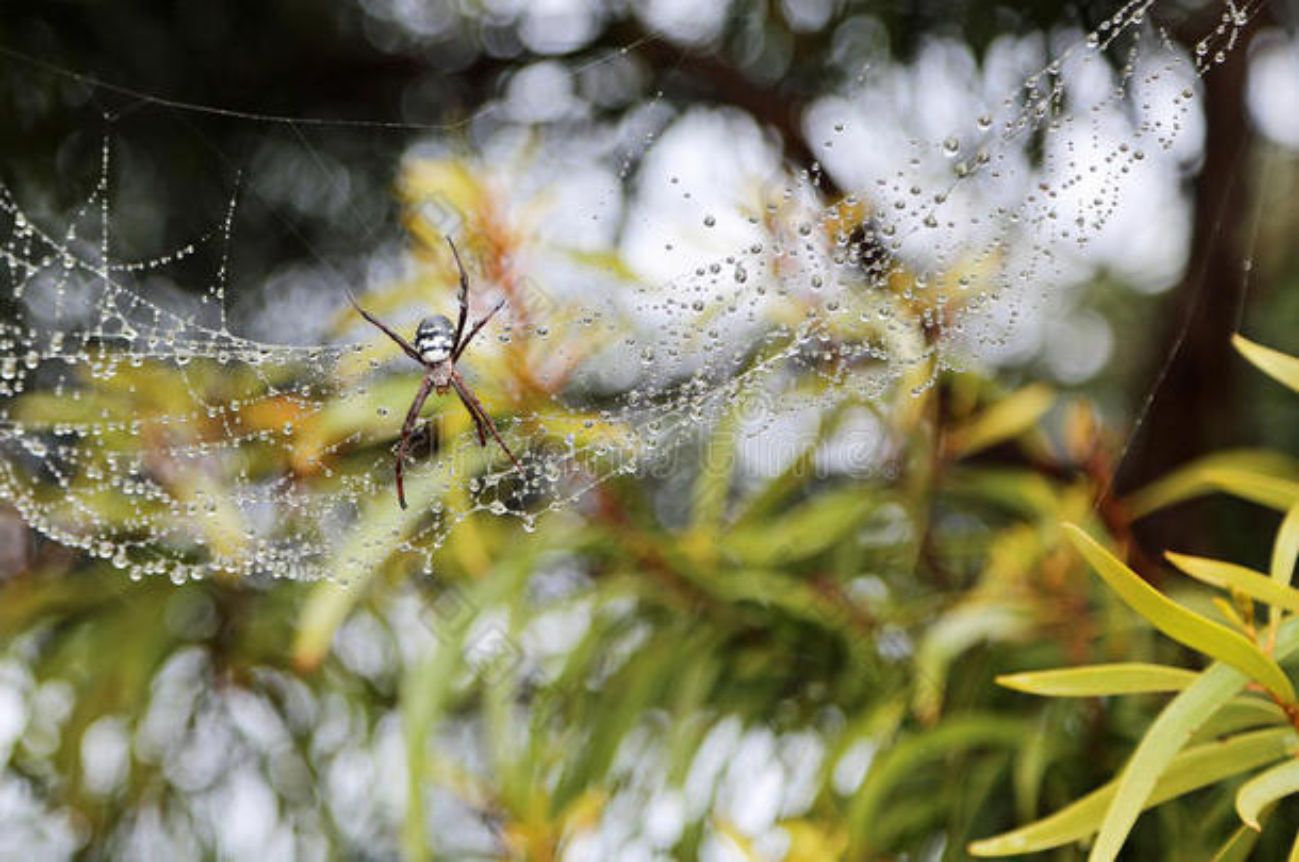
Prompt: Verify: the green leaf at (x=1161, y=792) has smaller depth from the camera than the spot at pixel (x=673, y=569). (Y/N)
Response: Y.

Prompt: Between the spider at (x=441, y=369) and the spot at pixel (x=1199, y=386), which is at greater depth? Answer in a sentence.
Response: Given the spider at (x=441, y=369) and the spot at pixel (x=1199, y=386), the farther one from the lens is the spot at pixel (x=1199, y=386).

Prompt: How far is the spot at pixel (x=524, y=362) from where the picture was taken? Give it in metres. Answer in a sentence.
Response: The estimated depth of the spot at pixel (x=524, y=362) from the camera is 0.463 m.

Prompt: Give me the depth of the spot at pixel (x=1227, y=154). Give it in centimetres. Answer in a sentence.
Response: Relative to the camera, the spot at pixel (x=1227, y=154) sits at a depth of 53.7 cm.

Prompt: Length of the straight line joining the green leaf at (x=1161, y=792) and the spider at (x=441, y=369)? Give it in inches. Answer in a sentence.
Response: The straight-line distance between the green leaf at (x=1161, y=792) and the spider at (x=441, y=369) is 6.8 in.

